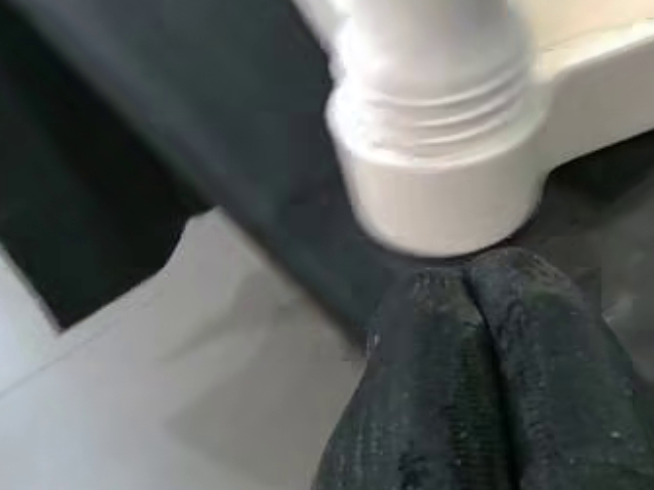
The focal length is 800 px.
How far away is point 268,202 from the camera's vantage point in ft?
0.80

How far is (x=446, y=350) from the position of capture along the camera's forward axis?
71mm

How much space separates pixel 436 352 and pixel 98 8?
0.995 feet

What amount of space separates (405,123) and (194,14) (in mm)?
152

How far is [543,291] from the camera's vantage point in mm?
79

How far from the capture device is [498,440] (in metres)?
0.07

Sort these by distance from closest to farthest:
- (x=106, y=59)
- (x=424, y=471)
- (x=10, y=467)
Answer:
(x=424, y=471) < (x=106, y=59) < (x=10, y=467)

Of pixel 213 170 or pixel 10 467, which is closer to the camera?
pixel 213 170

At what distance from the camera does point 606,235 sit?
21.3cm

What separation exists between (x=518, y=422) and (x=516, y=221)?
15.5 cm

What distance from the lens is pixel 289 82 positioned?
277 millimetres

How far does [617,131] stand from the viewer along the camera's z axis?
0.23 meters

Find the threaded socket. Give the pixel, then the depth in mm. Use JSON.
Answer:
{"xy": [434, 157], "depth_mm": 199}

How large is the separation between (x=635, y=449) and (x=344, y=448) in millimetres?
24

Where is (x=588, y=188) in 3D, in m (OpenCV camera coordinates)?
(0.078, -0.016, 0.224)

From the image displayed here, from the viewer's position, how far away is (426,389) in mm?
67

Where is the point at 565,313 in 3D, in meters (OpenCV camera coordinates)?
(0.023, 0.007, 0.074)
